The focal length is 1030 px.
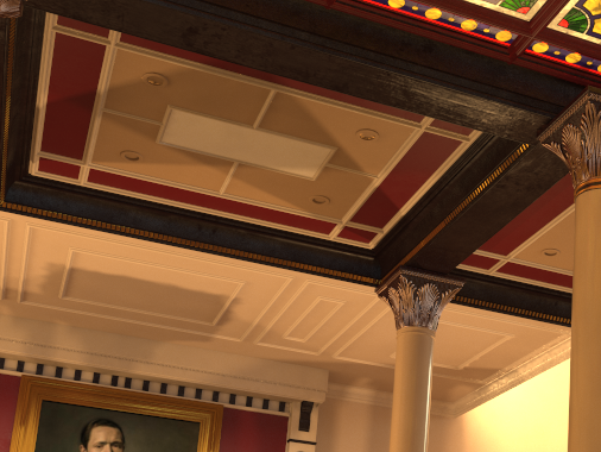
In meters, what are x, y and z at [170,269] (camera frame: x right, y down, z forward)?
(-1.35, 0.47, 11.20)

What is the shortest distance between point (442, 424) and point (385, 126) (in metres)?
7.84

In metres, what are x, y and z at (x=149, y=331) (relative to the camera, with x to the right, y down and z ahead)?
(-1.87, 1.32, 13.16)

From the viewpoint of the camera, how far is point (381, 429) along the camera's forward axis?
14557 mm

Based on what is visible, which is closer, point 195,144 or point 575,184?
point 575,184

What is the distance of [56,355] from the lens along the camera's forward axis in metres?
13.1

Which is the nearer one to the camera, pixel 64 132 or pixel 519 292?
pixel 64 132

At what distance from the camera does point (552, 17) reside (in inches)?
258

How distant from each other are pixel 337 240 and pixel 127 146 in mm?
2178

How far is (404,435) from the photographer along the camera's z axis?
29.8 ft

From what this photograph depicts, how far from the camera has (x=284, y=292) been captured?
1155cm

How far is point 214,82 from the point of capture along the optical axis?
7761 mm

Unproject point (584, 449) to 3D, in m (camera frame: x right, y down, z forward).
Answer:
(1.72, 1.31, 5.98)

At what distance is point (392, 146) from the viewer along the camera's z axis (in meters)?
8.28

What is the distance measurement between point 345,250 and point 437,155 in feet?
6.35

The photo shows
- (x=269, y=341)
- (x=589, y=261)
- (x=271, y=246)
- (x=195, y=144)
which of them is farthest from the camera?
(x=269, y=341)

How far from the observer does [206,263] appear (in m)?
11.0

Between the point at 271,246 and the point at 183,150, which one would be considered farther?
the point at 271,246

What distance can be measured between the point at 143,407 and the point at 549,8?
8550mm

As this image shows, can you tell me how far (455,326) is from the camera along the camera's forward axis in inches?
474

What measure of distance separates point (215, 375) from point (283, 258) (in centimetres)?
412

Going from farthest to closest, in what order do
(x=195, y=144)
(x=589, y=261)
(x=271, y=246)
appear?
1. (x=271, y=246)
2. (x=195, y=144)
3. (x=589, y=261)

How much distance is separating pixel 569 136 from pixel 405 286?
9.67ft
